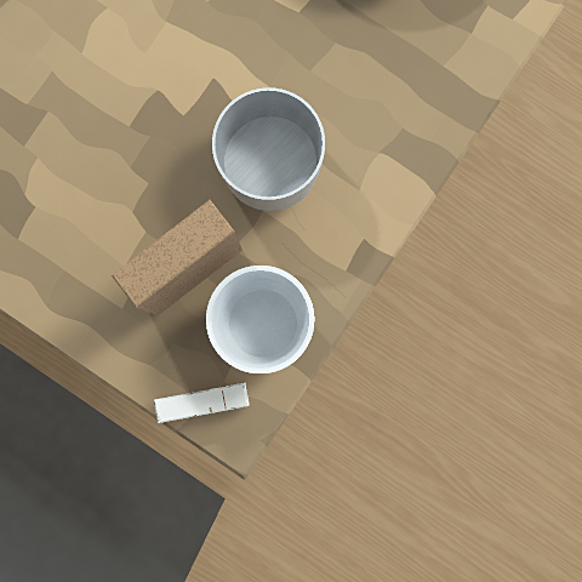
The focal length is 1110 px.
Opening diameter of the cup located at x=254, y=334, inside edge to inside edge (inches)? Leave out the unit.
2.0
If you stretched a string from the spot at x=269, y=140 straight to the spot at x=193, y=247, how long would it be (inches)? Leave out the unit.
4.8
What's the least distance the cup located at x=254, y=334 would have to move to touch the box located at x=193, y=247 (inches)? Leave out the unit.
0.5
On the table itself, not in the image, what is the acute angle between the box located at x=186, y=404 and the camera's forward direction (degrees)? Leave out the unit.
79
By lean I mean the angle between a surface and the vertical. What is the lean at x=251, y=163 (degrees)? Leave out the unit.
90
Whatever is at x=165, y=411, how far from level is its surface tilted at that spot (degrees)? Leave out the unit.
0
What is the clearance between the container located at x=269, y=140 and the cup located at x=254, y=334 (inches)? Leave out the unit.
1.4
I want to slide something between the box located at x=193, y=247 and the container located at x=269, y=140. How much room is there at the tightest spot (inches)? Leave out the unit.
0.6
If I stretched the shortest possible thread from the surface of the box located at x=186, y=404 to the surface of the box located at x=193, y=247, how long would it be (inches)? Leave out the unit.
1.8
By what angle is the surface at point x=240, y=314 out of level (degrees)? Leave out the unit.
0
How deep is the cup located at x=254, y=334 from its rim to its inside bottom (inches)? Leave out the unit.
2.3
